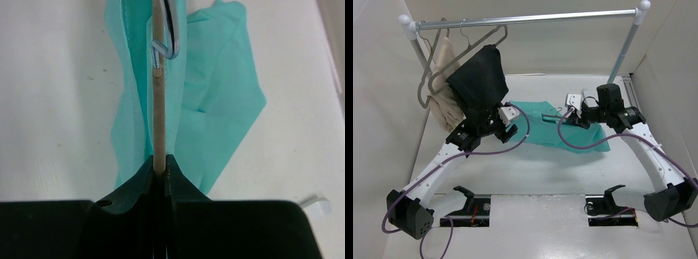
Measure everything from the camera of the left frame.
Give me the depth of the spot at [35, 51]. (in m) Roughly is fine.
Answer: 0.36 m
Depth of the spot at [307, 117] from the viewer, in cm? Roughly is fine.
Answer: 48 cm
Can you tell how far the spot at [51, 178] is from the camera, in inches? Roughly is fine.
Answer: 14 in
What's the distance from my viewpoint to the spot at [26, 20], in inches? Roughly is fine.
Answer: 14 in
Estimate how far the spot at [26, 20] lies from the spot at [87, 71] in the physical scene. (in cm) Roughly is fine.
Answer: 13 cm
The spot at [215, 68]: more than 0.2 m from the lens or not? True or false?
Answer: True
